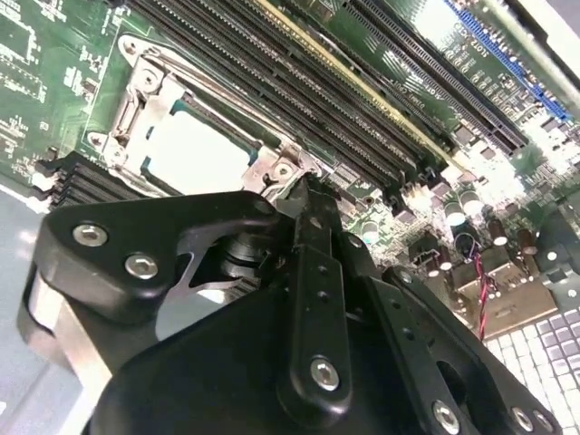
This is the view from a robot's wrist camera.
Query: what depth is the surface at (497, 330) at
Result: 0.18 meters
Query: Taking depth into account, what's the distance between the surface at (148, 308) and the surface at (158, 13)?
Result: 0.12 meters
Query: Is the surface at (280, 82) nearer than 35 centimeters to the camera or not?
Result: yes
